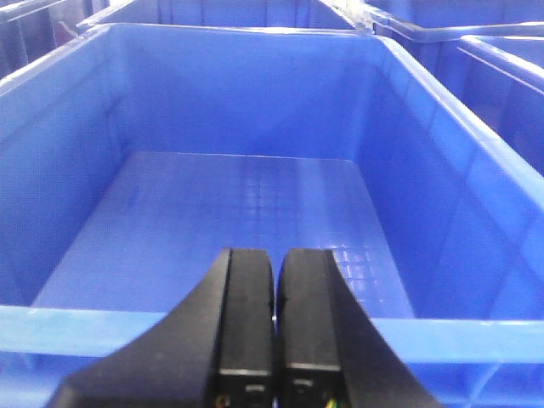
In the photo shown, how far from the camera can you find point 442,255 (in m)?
0.289

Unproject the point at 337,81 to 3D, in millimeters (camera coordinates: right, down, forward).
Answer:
(88, -123, 494)

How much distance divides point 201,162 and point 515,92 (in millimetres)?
354

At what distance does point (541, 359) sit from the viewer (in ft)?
0.422

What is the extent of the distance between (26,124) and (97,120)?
0.419 feet

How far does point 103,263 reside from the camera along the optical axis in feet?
1.206

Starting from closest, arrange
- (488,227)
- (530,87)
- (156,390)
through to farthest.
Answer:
1. (156,390)
2. (488,227)
3. (530,87)

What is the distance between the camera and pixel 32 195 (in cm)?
31.8

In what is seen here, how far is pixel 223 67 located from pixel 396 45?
0.193 metres

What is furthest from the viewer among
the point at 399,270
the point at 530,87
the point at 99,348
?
the point at 530,87

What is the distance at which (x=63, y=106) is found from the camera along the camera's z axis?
359mm

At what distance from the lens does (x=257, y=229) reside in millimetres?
419

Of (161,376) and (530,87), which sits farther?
(530,87)

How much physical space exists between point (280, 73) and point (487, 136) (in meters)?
0.284

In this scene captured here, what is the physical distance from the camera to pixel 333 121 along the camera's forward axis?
1.703ft

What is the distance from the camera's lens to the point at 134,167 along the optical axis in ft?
1.699

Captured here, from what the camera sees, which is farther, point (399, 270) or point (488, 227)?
point (399, 270)

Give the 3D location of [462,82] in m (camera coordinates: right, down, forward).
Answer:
(0.251, -0.128, 0.529)

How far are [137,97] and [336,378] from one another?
0.488 metres

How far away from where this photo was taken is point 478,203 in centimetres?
24.7

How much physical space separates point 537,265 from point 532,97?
0.865 ft

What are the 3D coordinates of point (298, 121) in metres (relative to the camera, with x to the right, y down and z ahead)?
(0.045, -0.079, 0.521)

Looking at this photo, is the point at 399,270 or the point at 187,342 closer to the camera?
the point at 187,342
